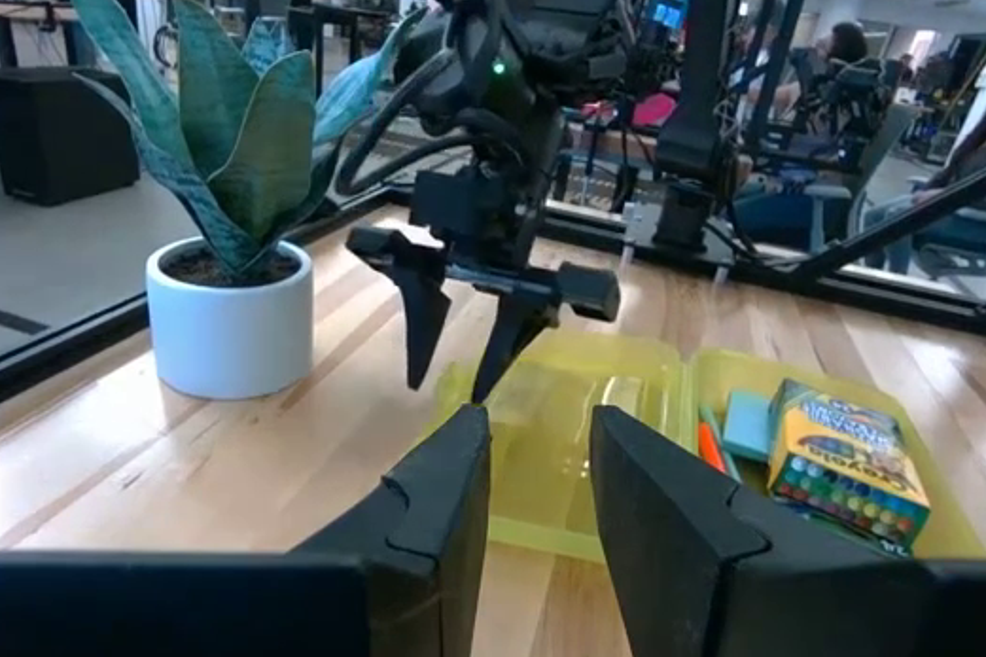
(1) Distance of the green-yellow crayon box at [850, 459] from the gripper fingertips in inches?
Solution: 10.7 inches
(2) Distance of the orange pen at [712, 443] from the gripper fingertips in inches?
Solution: 11.8 inches
(3) Distance of the white pot at [229, 313] from the gripper fingertips in inches?
Solution: 11.1 inches
